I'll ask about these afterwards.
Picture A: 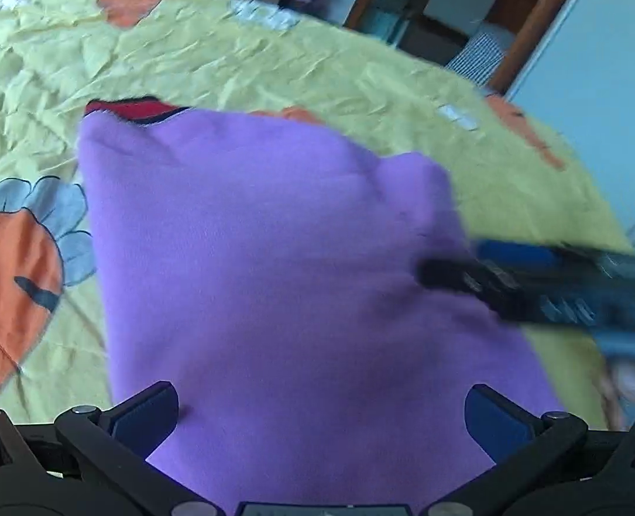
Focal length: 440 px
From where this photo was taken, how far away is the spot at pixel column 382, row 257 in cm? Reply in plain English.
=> Looks like 24.1 cm.
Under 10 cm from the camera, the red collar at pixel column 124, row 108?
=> no
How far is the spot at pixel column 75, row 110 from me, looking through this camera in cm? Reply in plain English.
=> Close to 25.3 cm.
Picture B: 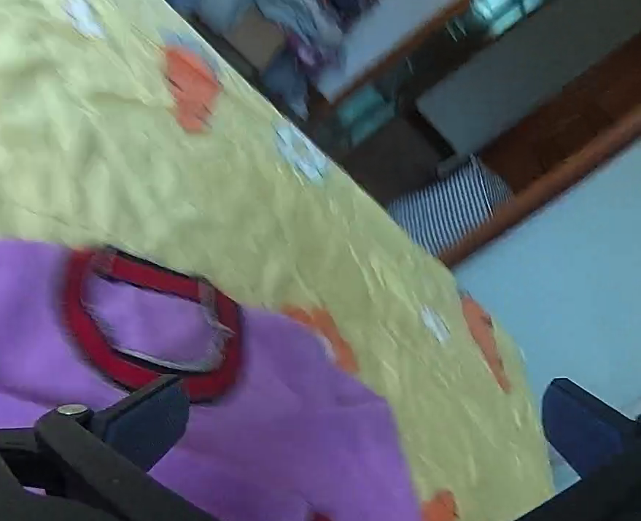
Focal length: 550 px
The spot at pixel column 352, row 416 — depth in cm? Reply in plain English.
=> Depth: 44.0 cm.
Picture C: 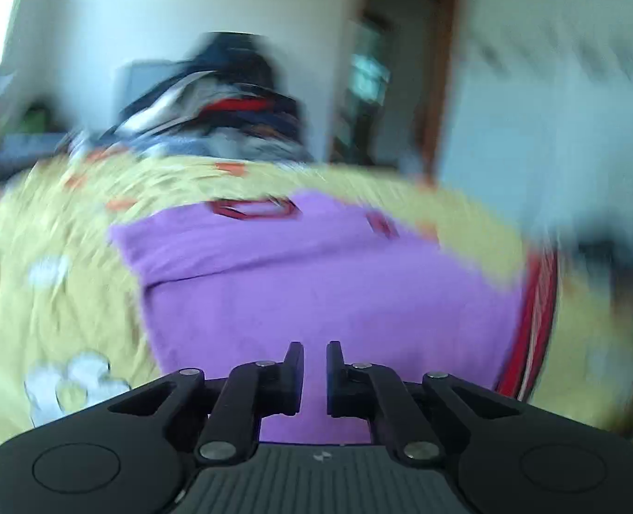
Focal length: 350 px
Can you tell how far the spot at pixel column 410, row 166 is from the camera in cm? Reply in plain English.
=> I'd estimate 208.3 cm.
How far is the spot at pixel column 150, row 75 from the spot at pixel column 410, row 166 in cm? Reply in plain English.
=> Around 202.5 cm, point to point.
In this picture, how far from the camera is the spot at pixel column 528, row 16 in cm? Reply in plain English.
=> 88.2 cm, roughly.
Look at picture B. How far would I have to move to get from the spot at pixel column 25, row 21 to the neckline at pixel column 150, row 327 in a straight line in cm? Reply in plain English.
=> Just about 29.8 cm.
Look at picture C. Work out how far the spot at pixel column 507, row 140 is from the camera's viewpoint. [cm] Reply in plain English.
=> 112.8 cm.
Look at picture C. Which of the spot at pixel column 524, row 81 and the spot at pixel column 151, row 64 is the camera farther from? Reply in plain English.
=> The spot at pixel column 151, row 64 is deeper.
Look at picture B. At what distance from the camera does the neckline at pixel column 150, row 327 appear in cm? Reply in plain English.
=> Close to 34.5 cm.
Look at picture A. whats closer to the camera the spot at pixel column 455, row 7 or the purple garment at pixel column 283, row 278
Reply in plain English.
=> Going with the purple garment at pixel column 283, row 278.
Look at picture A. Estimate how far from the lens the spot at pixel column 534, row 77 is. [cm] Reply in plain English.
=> 116.2 cm or so.
